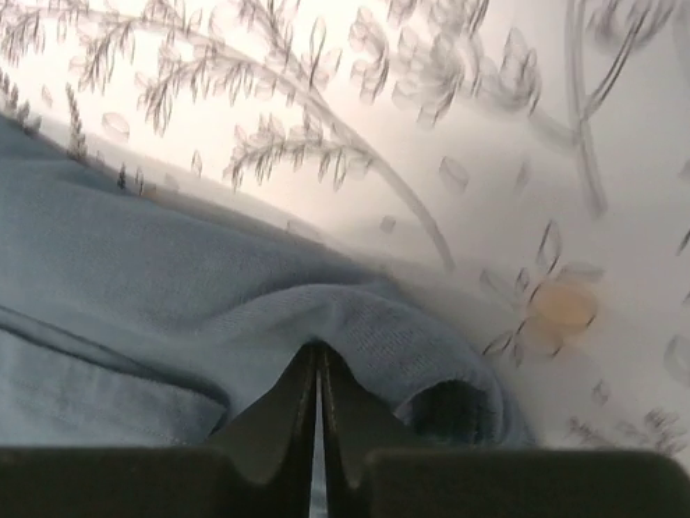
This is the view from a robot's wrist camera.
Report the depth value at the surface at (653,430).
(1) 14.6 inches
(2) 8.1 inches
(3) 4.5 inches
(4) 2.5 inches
(3) 4.5 inches
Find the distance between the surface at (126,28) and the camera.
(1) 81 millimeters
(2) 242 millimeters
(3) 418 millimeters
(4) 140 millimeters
(4) 140 millimeters
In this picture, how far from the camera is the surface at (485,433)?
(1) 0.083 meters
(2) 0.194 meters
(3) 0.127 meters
(3) 0.127 meters
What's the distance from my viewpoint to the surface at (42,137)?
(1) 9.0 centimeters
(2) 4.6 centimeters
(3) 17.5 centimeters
(3) 17.5 centimeters
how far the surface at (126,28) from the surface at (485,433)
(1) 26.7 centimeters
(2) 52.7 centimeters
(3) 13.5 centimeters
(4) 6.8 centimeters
(3) 13.5 centimeters
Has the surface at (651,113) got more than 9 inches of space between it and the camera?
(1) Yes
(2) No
(2) No
